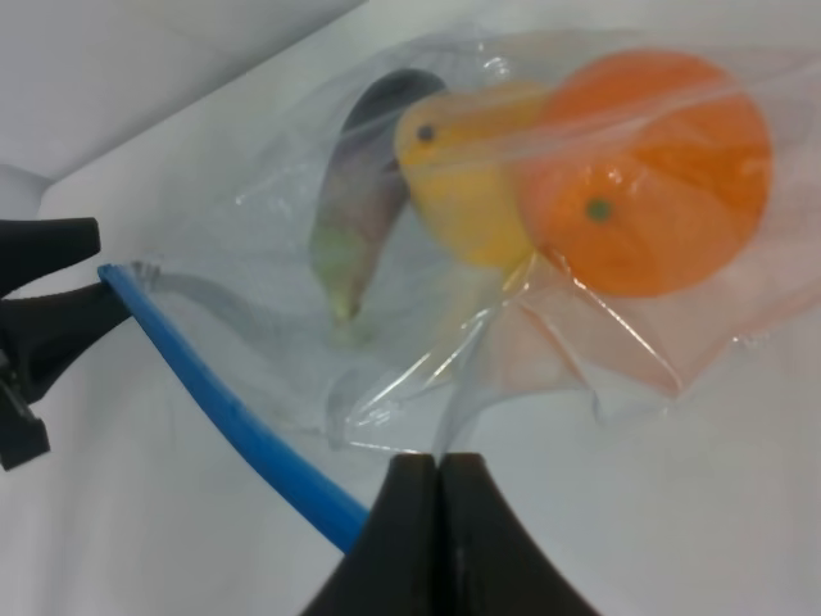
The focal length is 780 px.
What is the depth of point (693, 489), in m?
0.269
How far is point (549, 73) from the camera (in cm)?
35.2
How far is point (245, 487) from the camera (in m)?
0.448
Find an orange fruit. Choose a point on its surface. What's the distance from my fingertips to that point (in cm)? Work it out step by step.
Where the fingertips would meet: pixel (429, 503), depth ≈ 12.0 cm
Orange fruit: pixel (645, 195), depth ≈ 28.6 cm
Forward = object depth - fingertip depth = 28.6 - 12.0 = 16.6 cm
Right of the fingertips ≈ 8.2 cm
Down from the fingertips ≈ -7.1 cm
Straight-line distance = sqrt(forward^2 + right^2 + down^2) = sqrt(16.6^2 + 8.2^2 + (-7.1)^2) = 19.8 cm
